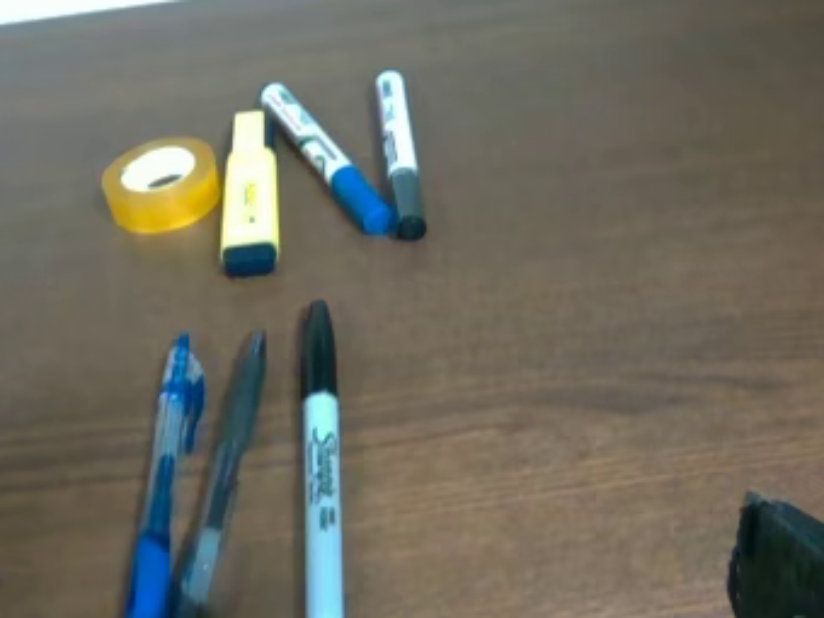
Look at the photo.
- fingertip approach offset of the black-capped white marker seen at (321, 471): 13.5 centimetres
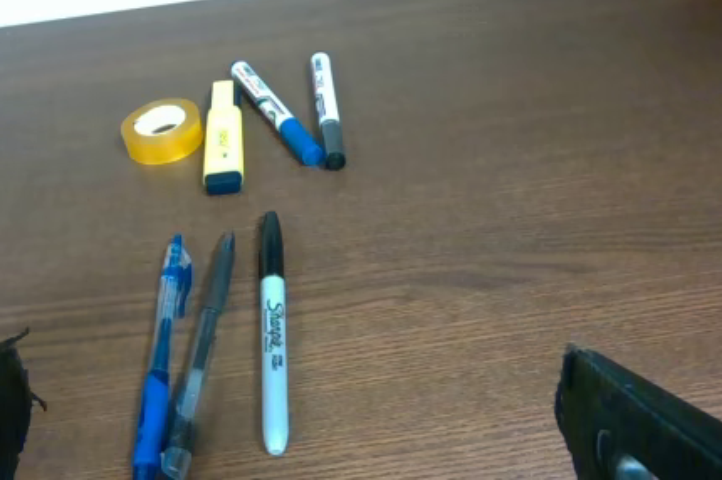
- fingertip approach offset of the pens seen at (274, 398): 10.3 centimetres
